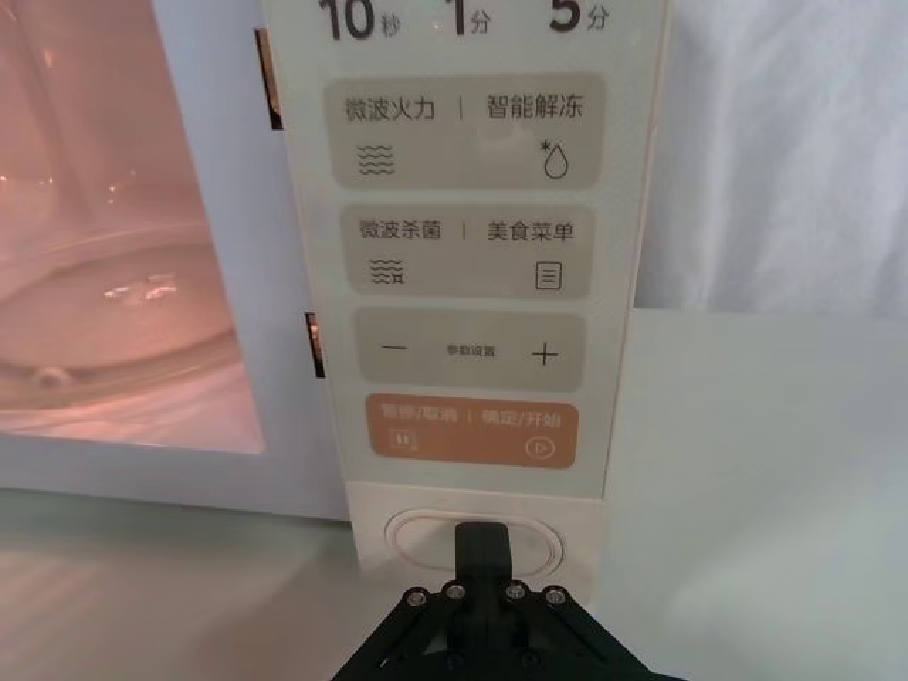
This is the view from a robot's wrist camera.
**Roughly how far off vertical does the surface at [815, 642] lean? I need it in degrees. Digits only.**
90

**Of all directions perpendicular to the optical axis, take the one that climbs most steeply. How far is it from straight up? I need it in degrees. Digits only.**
31

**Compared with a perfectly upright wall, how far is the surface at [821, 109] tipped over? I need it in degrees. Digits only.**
2

